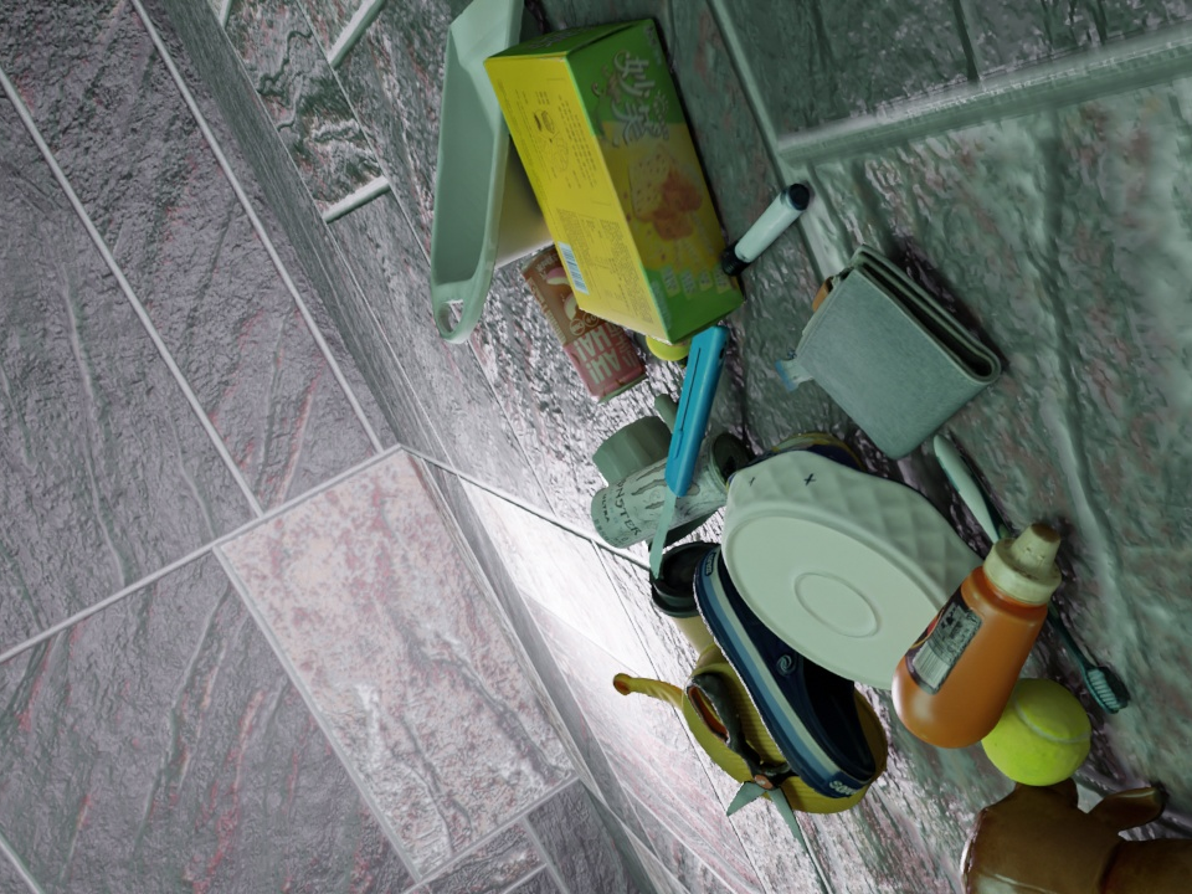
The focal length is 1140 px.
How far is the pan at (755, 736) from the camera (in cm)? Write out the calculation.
Edge pixels: (612, 682), (885, 771)
Actual size across the line of sight: about 28.1 cm
Size in the image = sqrt((885 - 612)^2 + (771 - 682)^2) = 287 px
Depth = focal length * actual size / size in the image = 1140 * 28.1 / 287 = 111.6 cm
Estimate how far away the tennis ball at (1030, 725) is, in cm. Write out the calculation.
Edge pixels: (1068, 689), (1013, 781)
Actual size across the line of sight: about 6.6 cm
Size in the image = sqrt((1068 - 1013)^2 + (781 - 689)^2) = 107 px
Depth = focal length * actual size / size in the image = 1140 * 6.6 / 107 = 70.3 cm
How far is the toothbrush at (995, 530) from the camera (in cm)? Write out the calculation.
Edge pixels: (933, 438), (1122, 709)
Actual size across the line of sight: about 19.3 cm
Size in the image = sqrt((1122 - 933)^2 + (709 - 438)^2) = 330 px
Depth = focal length * actual size / size in the image = 1140 * 19.3 / 330 = 66.7 cm
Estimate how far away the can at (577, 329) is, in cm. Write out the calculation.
Edge pixels: (542, 250), (624, 392)
Actual size across the line of sight: about 15.1 cm
Size in the image = sqrt((624 - 542)^2 + (392 - 250)^2) = 164 px
Depth = focal length * actual size / size in the image = 1140 * 15.1 / 164 = 105.0 cm
